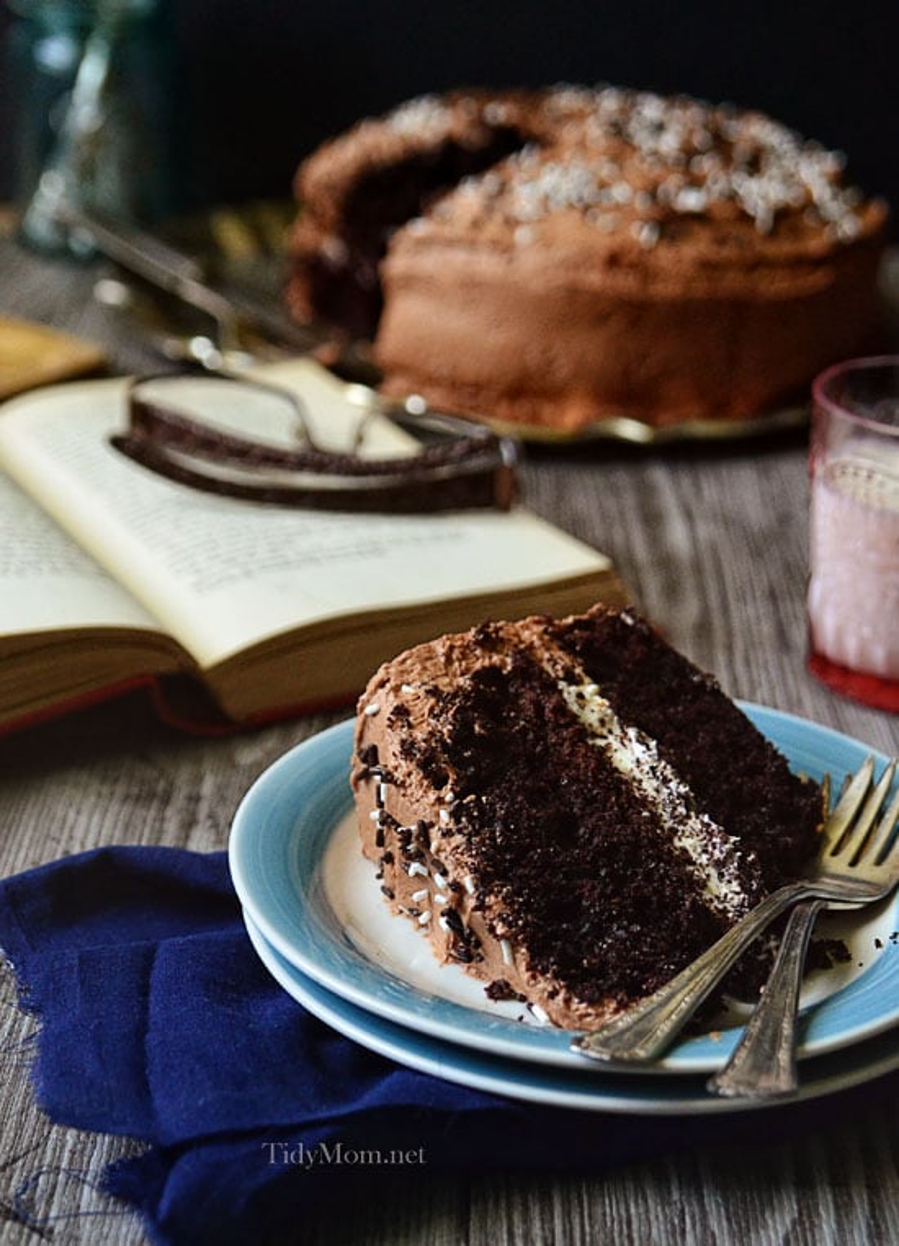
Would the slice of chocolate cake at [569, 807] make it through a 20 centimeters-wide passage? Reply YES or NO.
YES.

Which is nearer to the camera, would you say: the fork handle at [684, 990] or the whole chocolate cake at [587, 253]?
fork handle

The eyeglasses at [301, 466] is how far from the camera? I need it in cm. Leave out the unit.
83.2

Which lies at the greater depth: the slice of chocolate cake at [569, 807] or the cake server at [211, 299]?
cake server

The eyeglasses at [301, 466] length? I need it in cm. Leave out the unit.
13.3

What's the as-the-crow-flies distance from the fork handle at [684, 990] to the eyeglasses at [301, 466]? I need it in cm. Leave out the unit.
32.9

